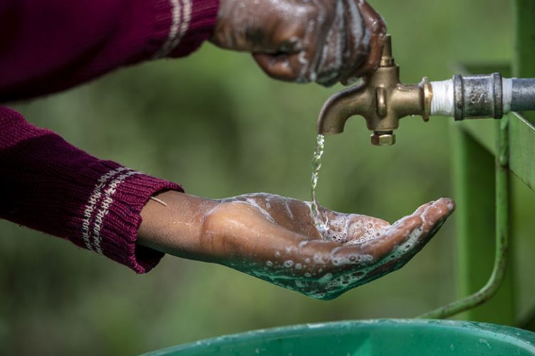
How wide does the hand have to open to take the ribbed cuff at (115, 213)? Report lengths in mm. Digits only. 81
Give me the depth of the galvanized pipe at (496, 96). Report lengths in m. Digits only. 1.193
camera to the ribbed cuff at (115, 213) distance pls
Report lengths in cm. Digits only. 123.3
